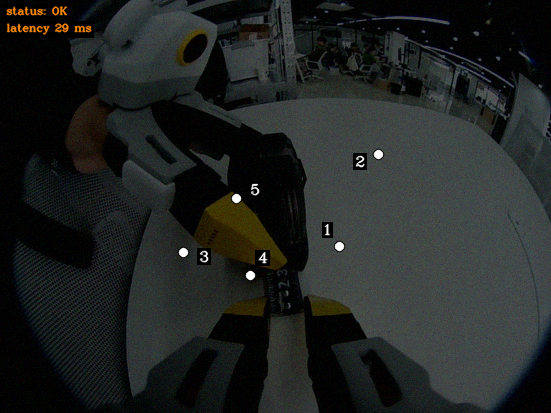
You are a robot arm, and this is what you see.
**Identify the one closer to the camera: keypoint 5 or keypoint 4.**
keypoint 5

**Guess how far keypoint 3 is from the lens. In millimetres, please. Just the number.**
158

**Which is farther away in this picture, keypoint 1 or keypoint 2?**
keypoint 2

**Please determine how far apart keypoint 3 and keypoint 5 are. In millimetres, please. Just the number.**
111

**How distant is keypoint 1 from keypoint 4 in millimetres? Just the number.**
79

